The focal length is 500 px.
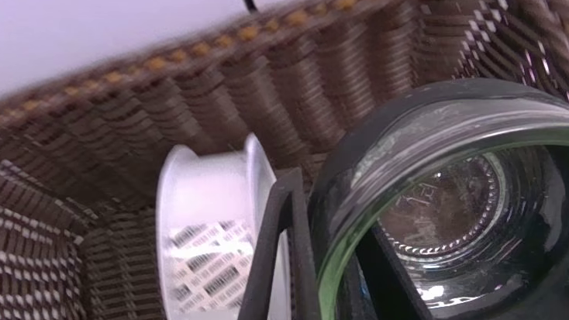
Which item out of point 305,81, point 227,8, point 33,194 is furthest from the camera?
point 33,194

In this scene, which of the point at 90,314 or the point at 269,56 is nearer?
the point at 269,56

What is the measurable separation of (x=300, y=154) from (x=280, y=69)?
71 millimetres

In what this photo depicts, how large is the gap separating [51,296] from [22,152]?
84 mm

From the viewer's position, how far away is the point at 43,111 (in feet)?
0.730

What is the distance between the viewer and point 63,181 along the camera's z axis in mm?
268

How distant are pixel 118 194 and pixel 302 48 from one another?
14.0 centimetres

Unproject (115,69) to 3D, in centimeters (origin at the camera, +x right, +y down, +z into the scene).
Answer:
(-7.4, -4.0, 22.3)

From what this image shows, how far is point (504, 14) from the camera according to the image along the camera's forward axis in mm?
211

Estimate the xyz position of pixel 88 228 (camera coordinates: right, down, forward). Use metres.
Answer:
(-0.121, 0.042, 0.302)

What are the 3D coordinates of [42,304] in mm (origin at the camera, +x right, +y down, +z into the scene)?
(-131, 78, 260)

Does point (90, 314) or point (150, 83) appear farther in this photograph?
point (90, 314)

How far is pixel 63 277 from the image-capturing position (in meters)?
0.281

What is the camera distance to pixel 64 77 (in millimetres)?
225

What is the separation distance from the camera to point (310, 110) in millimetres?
264

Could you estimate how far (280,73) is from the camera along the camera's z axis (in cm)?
23.4

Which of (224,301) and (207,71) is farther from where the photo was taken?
(207,71)

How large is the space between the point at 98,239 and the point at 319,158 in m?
0.142

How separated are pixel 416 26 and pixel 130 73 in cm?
12.7

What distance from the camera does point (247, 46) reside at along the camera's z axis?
8.50 inches

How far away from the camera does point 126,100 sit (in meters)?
0.227

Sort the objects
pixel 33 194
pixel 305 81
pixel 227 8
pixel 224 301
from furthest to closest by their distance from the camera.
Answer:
pixel 33 194, pixel 305 81, pixel 227 8, pixel 224 301

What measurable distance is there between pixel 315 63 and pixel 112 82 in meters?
0.091
